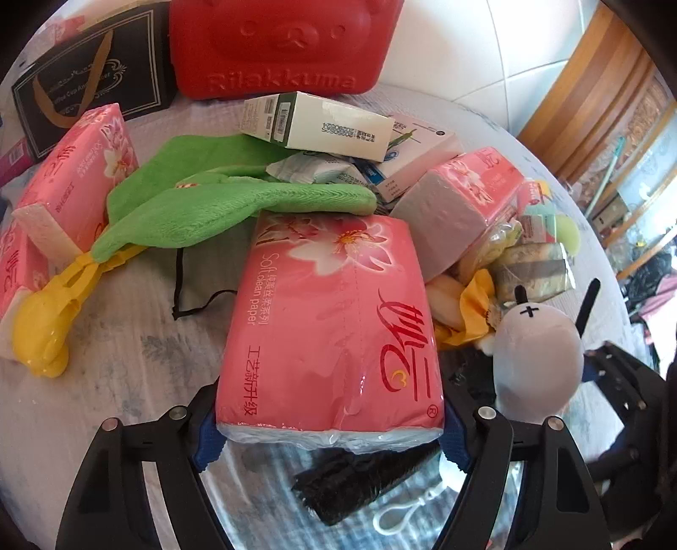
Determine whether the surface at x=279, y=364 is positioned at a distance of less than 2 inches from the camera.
No.
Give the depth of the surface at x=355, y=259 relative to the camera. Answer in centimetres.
Somewhere near 10.8 centimetres.
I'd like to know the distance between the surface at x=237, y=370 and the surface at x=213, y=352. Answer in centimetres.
Somewhere around 7.7 centimetres.
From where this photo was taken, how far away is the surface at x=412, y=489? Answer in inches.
It's 5.0 inches away.
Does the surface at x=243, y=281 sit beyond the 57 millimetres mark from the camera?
Yes.
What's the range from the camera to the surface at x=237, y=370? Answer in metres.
Roughly 0.078 metres.
